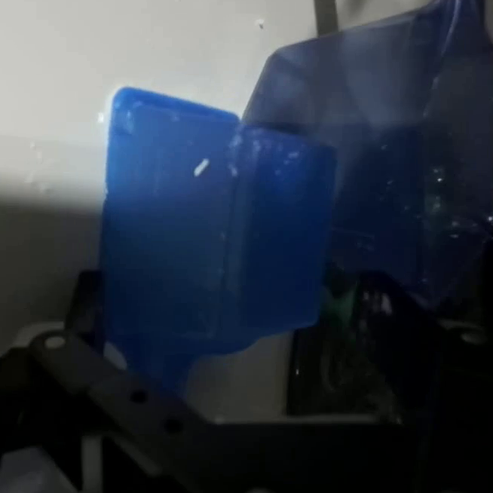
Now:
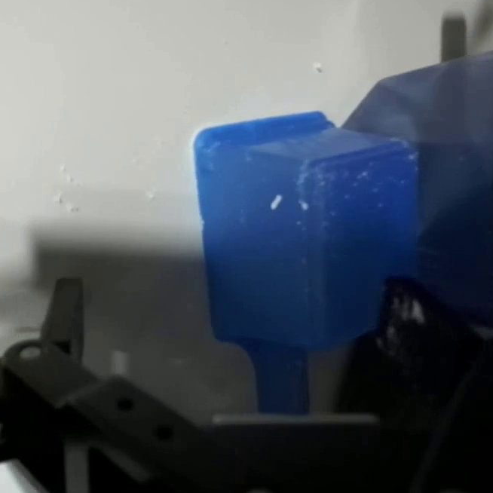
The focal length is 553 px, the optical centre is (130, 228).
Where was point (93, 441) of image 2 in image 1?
on the gripper
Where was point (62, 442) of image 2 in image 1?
on the gripper
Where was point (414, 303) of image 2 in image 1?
on the gripper
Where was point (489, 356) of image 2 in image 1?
on the gripper
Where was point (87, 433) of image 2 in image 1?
on the gripper
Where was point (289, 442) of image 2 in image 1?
on the gripper
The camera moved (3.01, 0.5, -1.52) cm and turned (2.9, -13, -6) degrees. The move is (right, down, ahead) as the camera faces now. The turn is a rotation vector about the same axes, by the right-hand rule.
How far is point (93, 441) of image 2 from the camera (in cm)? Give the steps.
Same point in image 1: it moves with the camera, so can't triangulate
Depth ≈ 8.8 cm
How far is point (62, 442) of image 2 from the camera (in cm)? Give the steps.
Same point in image 1: it moves with the camera, so can't triangulate
Depth ≈ 9.7 cm
